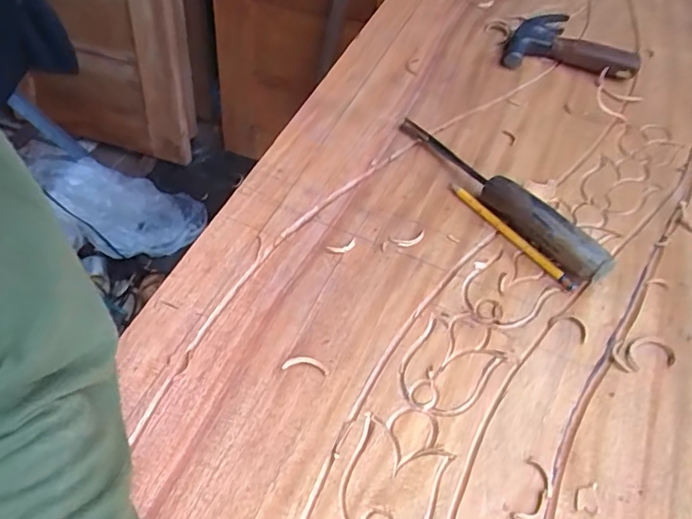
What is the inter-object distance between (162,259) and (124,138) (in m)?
0.48

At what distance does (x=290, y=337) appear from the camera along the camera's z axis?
1.340ft

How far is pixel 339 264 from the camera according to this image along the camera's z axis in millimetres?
453

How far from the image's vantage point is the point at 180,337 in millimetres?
403

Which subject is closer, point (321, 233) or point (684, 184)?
point (321, 233)

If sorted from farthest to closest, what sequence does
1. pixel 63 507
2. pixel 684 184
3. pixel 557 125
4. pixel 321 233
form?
pixel 557 125, pixel 684 184, pixel 321 233, pixel 63 507

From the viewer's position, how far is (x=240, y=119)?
5.623ft

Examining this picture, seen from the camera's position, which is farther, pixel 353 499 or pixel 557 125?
pixel 557 125

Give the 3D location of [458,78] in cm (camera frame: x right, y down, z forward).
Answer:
(12.6, -20.3, 60.6)

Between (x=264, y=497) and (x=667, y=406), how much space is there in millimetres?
300

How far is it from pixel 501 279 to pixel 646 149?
25.0 cm

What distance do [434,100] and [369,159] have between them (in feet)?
0.39

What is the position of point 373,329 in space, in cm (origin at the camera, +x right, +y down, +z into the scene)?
(2.2, 5.6, 41.7)

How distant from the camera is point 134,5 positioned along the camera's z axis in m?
1.45

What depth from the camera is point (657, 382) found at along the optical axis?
400 millimetres

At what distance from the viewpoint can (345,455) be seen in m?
0.36

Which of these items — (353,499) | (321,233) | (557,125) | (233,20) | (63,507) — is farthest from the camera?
(233,20)

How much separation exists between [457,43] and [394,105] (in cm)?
13.3

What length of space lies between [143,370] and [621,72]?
23.37 inches

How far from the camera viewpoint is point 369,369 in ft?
1.30

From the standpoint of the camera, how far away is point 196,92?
1652 millimetres

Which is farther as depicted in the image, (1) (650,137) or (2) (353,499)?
(1) (650,137)

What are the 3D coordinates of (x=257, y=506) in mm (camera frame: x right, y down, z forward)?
(-57, 158, 334)
